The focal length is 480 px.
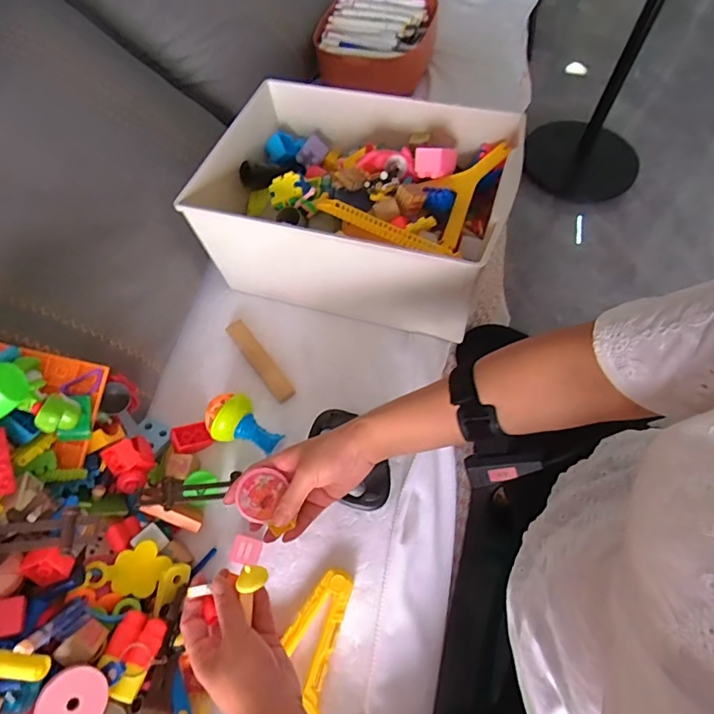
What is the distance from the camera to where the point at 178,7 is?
83.6 centimetres

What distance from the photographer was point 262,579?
43.6 centimetres

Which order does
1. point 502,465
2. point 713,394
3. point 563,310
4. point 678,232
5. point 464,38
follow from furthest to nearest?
point 678,232 → point 563,310 → point 464,38 → point 502,465 → point 713,394

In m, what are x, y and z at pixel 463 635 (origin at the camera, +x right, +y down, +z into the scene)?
(0.181, 0.475, 0.824)

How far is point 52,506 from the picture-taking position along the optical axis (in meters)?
0.457

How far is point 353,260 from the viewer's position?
596 mm

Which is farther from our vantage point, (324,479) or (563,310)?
(563,310)

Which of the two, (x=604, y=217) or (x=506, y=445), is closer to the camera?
(x=506, y=445)

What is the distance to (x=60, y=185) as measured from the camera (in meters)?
0.635

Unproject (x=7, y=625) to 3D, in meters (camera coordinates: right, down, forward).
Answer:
(-0.317, 0.244, 0.439)

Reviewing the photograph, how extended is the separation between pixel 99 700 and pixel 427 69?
1.170m

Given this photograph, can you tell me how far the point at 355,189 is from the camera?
0.670 meters

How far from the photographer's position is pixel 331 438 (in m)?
0.477

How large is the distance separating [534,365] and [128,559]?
1.528 feet

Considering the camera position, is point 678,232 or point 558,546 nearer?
point 558,546

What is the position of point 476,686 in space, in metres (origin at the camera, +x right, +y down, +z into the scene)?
(0.195, 0.539, 0.791)

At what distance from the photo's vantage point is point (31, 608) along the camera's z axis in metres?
0.463

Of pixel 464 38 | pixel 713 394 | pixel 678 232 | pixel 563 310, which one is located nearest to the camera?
pixel 713 394

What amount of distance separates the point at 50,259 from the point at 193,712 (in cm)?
54.0

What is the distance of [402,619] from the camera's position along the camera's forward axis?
1.744ft

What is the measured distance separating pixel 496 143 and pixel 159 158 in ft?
1.663

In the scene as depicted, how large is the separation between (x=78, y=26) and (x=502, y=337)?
2.614 feet

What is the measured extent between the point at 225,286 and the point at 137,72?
0.381 m
